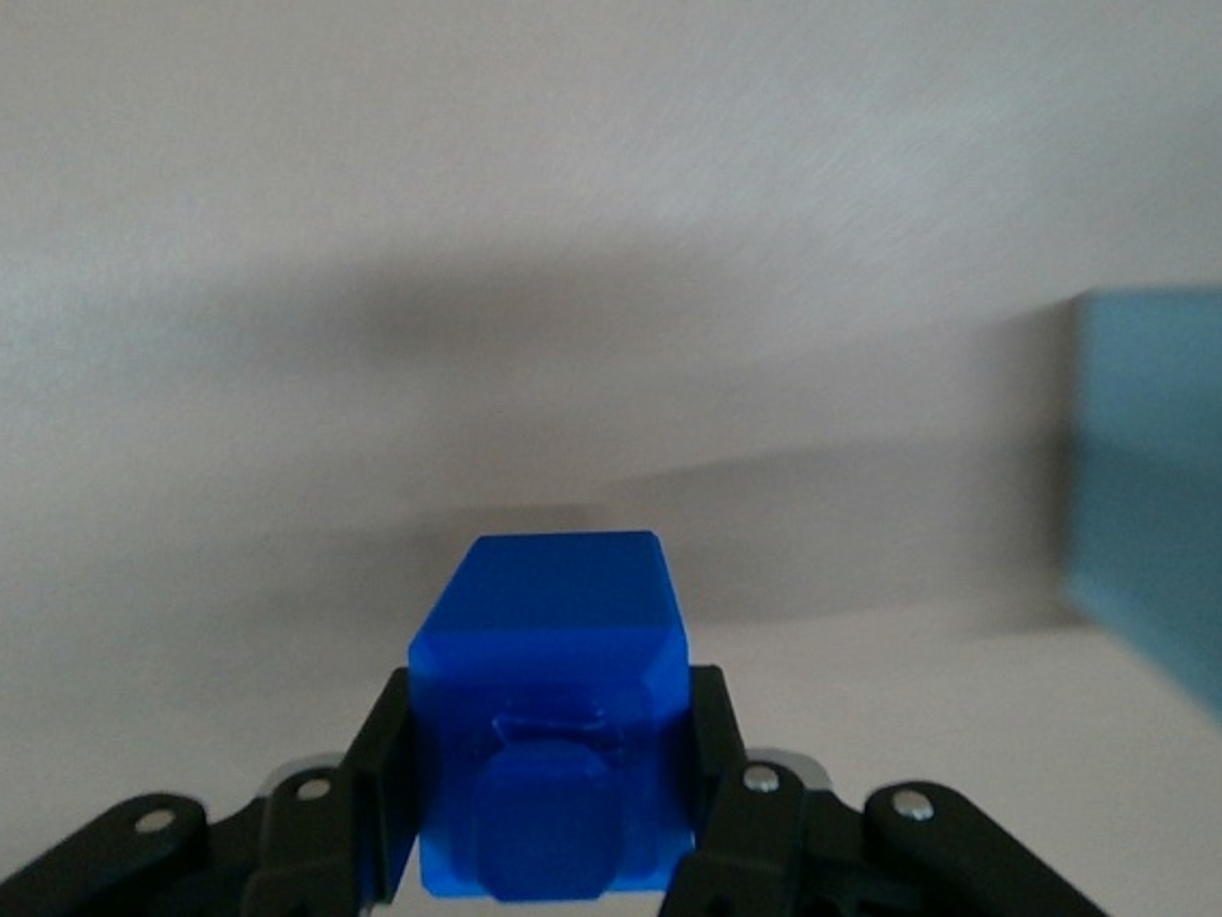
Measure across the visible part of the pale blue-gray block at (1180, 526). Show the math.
Actual span ≈ 9.2 cm
Endpoints: (1180, 291), (1180, 683)
Apparent span = 683 - 291 = 392 px
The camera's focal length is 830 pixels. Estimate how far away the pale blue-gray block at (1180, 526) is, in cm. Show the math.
Depth = focal length · actual span / apparent span = 830 · 9.2 / 392 = 19.5 cm
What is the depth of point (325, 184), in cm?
22.5
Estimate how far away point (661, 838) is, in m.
0.135
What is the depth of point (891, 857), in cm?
9.6
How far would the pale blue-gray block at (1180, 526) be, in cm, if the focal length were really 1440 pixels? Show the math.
Depth = focal length · actual span / apparent span = 1440 · 9.2 / 392 = 33.8 cm
